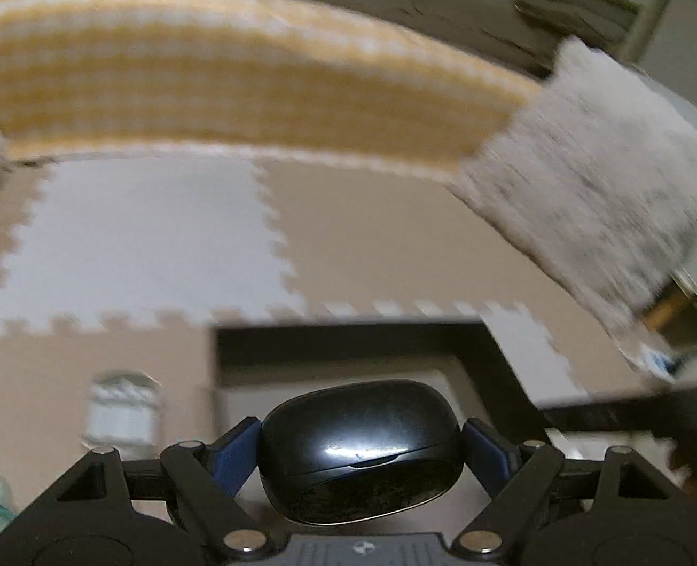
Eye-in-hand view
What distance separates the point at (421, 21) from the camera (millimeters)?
1384 millimeters
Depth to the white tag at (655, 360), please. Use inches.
17.2 inches
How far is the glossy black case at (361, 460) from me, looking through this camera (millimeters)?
118 millimeters
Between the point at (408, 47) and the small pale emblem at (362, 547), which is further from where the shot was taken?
the point at (408, 47)
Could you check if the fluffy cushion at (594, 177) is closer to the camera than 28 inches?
yep
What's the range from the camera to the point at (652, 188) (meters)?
0.414 meters
